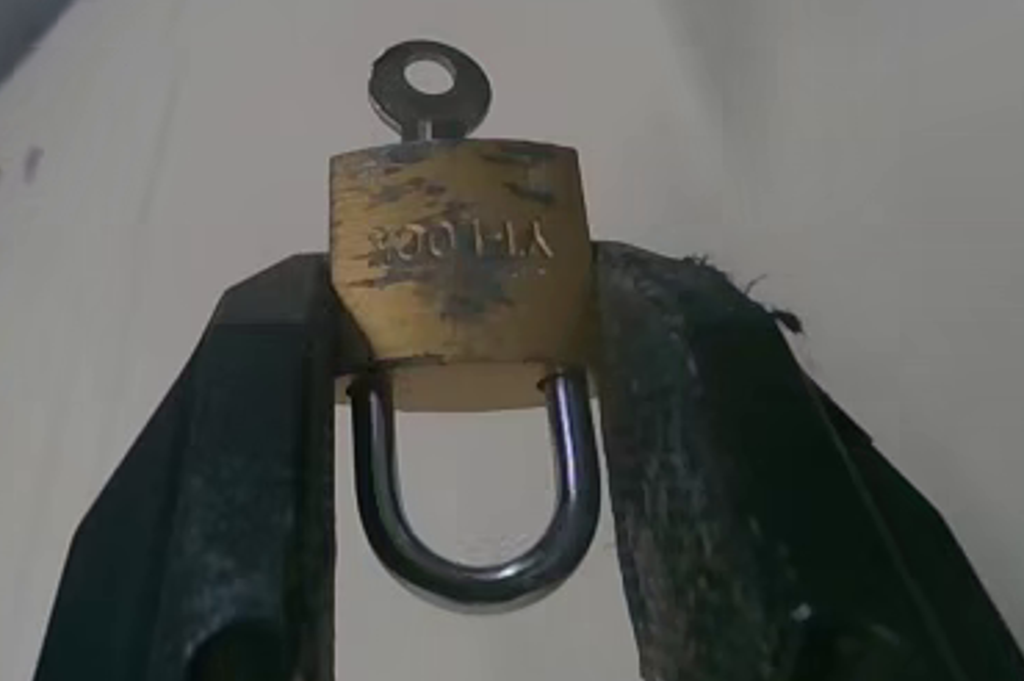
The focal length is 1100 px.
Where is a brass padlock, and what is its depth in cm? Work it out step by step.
Location: (463, 256)
Edge pixels: (350, 328), (596, 317)
Size in the image = sqrt((596 - 350)^2 + (328 - 317)^2) = 246 px
Real size ≈ 2.1 cm
Distance = focal length * real size / size in the image = 1100 * 2.1 / 246 = 9.4 cm
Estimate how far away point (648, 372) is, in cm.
8.0
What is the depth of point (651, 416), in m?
0.080
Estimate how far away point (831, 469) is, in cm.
6.5
